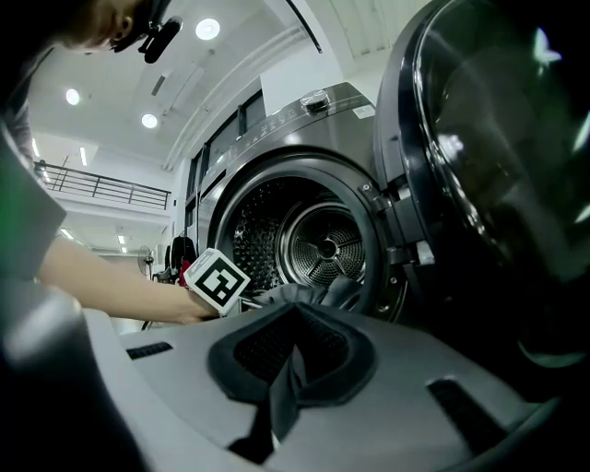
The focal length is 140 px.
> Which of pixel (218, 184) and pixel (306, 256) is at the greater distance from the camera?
pixel (306, 256)
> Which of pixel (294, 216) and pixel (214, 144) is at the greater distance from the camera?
pixel (214, 144)
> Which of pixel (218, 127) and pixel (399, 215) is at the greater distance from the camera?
pixel (218, 127)
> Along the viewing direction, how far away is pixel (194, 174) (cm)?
366.4
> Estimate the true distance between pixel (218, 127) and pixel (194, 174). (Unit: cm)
163.5
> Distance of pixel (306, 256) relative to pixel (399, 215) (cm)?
63.1
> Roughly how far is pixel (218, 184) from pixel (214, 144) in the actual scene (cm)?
438.2
